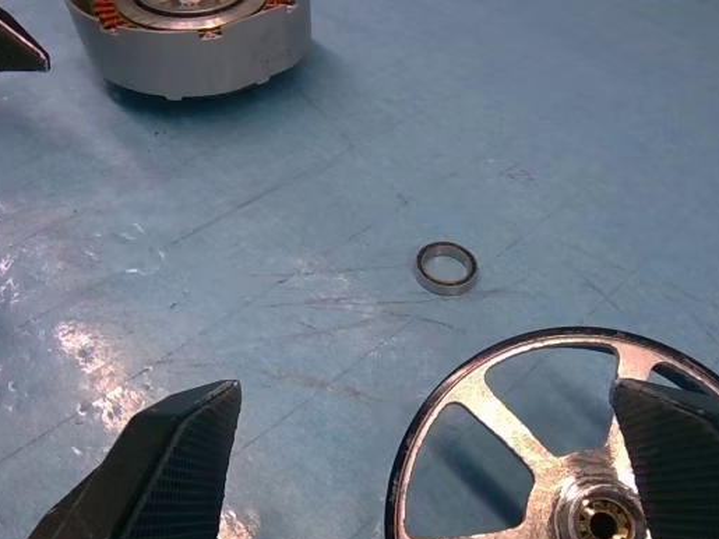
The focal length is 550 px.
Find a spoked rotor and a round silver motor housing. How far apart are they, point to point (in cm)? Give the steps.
Spoked rotor: at (584, 527), depth ~ 11.2 cm
Round silver motor housing: at (171, 63), depth ~ 20.5 cm
Gap across the image ~ 18.4 cm
Depth gap = 20.5 - 11.2 = 9.3 cm
Total distance = sqrt(gap across the image**2 + depth gap**2) = sqrt(18.4**2 + 9.3**2) = 20.6 cm
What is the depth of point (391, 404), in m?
0.156
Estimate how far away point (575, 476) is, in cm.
11.6
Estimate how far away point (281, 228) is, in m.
0.190
